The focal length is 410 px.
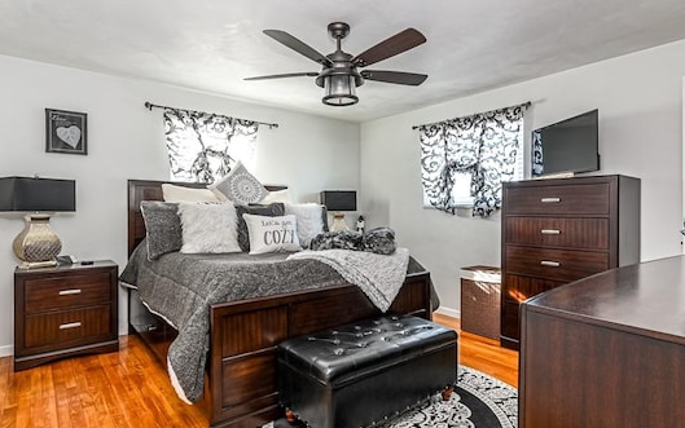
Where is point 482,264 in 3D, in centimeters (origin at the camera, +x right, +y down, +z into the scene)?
(148, 54, 430)

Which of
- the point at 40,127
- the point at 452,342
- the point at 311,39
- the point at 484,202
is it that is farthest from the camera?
the point at 484,202

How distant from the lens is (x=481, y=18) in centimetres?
270

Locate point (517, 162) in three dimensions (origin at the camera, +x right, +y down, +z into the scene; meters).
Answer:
(1.70, -0.50, 3.98)

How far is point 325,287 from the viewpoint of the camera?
2.55 meters

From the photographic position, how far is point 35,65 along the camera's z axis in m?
3.54

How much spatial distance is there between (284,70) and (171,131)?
1.36 meters

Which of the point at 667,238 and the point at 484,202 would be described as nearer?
the point at 667,238

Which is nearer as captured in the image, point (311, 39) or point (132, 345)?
point (311, 39)

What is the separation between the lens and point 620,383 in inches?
28.7

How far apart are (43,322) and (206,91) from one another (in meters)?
2.54

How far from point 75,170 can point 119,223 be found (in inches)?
22.7

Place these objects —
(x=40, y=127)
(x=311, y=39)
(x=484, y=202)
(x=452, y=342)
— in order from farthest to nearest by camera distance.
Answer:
1. (x=484, y=202)
2. (x=40, y=127)
3. (x=311, y=39)
4. (x=452, y=342)

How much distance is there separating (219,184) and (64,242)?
1.40 metres

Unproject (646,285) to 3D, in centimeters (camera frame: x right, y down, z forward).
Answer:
(86, 20, 114)

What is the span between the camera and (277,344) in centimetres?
231

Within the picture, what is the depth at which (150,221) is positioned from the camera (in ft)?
10.9

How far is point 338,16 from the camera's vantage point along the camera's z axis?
265 cm

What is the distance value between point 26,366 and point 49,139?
1844mm

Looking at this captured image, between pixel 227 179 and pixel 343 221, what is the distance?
5.37ft

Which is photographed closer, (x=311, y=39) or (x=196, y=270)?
(x=196, y=270)

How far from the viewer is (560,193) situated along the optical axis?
3.19 m

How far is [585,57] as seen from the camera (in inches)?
133
